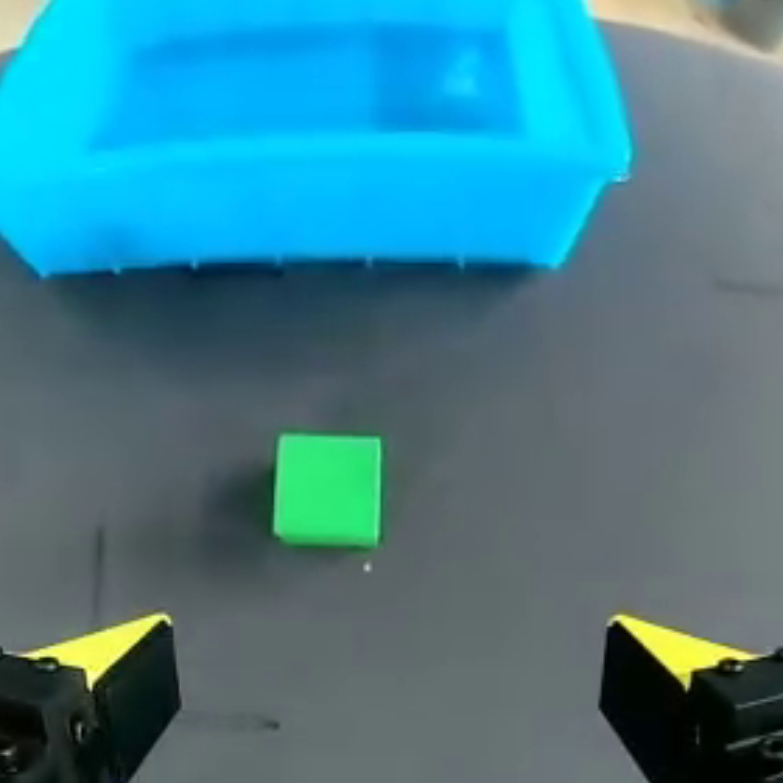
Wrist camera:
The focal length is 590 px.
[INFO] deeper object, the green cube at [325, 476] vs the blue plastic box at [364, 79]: blue plastic box
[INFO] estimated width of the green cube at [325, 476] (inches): 1.2
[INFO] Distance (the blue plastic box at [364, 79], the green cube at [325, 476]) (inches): 7.7
